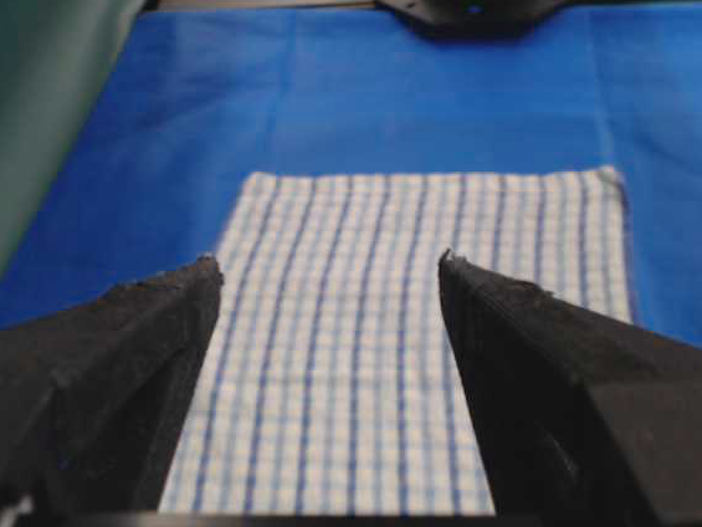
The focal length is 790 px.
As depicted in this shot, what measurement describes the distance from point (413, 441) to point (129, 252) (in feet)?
0.817

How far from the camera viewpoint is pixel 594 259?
0.504 meters

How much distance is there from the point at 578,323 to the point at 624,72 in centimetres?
57.4

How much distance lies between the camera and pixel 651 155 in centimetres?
56.6

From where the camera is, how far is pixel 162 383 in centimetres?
13.8

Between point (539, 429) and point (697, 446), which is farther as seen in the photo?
point (539, 429)

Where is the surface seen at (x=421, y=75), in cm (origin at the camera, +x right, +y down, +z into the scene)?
(5.9, -15.8, 66.2)

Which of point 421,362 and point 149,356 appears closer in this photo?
point 149,356

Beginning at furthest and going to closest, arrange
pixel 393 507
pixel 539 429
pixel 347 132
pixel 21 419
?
pixel 347 132 → pixel 393 507 → pixel 539 429 → pixel 21 419

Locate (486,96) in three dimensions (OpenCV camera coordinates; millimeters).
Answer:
(108, -134, 633)

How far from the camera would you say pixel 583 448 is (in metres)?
0.093

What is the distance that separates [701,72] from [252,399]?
1.437 feet

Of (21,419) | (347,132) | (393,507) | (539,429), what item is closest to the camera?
(21,419)

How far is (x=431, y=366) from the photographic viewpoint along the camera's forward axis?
18.10 inches

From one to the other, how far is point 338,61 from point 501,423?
1.936ft

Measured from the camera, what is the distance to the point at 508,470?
128mm

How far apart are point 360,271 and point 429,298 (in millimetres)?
50

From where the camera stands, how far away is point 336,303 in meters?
0.500

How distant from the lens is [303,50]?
2.310 feet

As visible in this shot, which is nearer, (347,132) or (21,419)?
(21,419)

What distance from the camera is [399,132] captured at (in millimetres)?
613

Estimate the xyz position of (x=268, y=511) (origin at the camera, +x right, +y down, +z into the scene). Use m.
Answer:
(-0.043, 0.130, 0.415)
